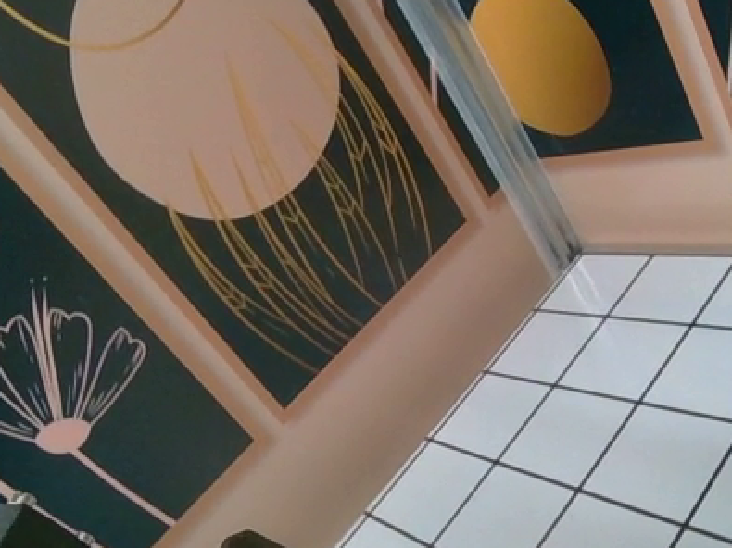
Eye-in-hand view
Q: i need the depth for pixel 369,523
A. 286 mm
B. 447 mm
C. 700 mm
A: C. 700 mm
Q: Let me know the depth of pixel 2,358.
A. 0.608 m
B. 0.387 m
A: A. 0.608 m
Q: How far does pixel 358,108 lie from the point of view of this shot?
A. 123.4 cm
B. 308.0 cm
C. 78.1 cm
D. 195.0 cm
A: C. 78.1 cm
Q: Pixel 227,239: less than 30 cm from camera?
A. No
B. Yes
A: A. No
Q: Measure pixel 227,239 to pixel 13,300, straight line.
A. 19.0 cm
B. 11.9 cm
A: A. 19.0 cm
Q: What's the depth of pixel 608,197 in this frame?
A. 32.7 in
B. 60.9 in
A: A. 32.7 in
